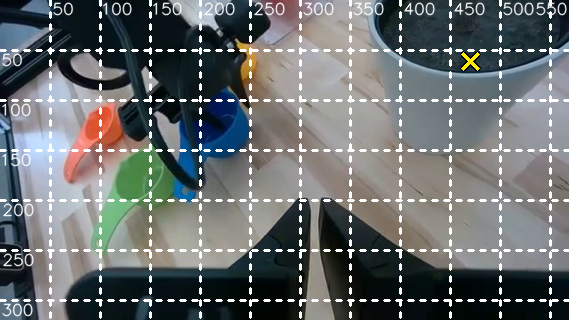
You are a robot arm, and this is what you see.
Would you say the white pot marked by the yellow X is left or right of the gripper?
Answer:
Right
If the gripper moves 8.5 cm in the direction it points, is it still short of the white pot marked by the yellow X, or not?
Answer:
Yes
